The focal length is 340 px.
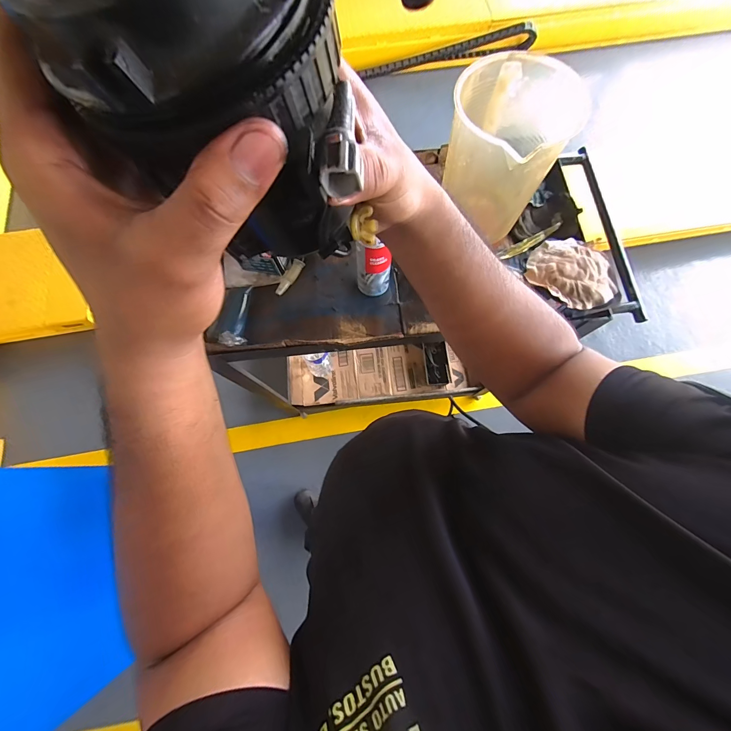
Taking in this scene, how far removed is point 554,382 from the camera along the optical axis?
1.012ft

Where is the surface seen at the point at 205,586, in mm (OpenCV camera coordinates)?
(-106, 147, 225)

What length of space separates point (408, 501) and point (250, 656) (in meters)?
0.151

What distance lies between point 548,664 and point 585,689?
0.014 m

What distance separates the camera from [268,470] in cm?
138.6

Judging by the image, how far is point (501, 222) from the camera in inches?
27.92

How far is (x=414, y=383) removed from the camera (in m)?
1.437

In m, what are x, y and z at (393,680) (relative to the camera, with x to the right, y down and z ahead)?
(0.014, 0.160, 0.172)

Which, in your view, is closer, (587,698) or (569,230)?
(587,698)

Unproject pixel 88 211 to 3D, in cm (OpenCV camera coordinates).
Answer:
(-10.2, -5.7, 12.5)

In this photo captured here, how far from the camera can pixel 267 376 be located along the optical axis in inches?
53.65

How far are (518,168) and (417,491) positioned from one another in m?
0.497

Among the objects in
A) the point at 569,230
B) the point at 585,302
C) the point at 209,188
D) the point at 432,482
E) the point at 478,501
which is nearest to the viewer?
the point at 209,188

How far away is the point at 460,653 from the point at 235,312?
0.682 meters

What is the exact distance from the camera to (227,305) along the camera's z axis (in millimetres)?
711

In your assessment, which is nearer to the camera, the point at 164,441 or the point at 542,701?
the point at 542,701

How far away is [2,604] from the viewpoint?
1.880ft

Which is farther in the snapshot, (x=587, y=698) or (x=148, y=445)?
(x=148, y=445)

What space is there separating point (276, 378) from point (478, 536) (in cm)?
125.0

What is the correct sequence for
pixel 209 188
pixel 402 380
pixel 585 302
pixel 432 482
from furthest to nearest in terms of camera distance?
1. pixel 402 380
2. pixel 585 302
3. pixel 432 482
4. pixel 209 188

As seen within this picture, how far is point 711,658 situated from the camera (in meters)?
0.135

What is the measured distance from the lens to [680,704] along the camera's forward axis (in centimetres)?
13.0

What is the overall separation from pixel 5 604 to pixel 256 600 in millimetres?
644
